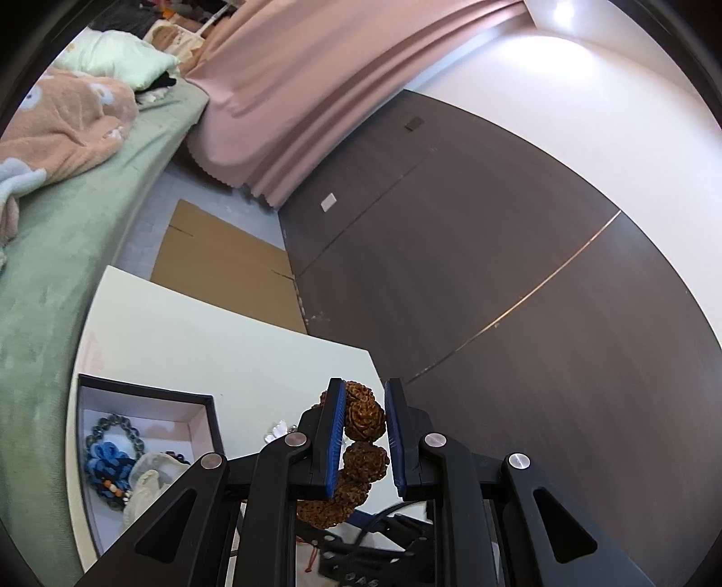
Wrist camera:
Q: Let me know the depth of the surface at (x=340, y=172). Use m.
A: 1.390 meters.
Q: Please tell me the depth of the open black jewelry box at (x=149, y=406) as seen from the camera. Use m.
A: 0.147 meters.
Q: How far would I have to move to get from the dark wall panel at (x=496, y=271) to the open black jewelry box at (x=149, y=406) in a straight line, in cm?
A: 83.0 centimeters.
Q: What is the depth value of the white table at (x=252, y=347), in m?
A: 0.311 meters.
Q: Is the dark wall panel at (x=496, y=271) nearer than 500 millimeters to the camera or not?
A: No.
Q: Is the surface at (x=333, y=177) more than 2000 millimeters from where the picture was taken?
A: No.
